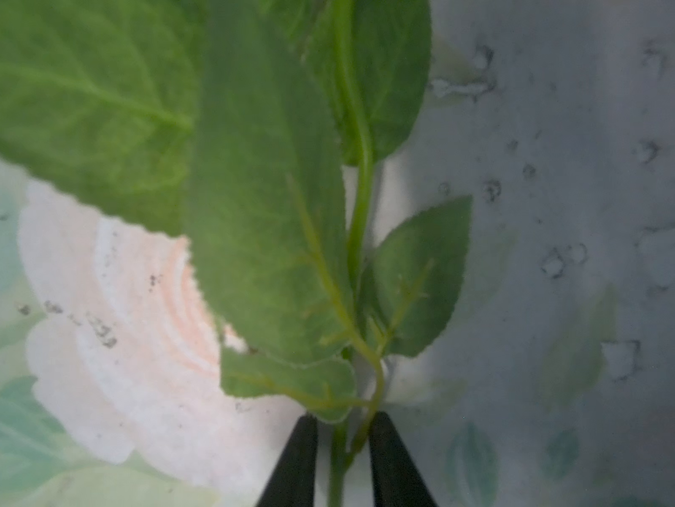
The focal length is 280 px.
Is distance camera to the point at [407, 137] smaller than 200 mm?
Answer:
yes
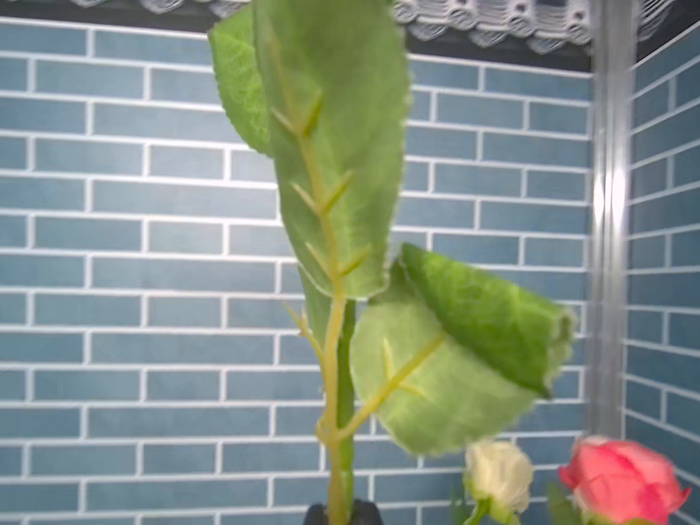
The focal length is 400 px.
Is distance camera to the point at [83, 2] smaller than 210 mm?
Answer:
no
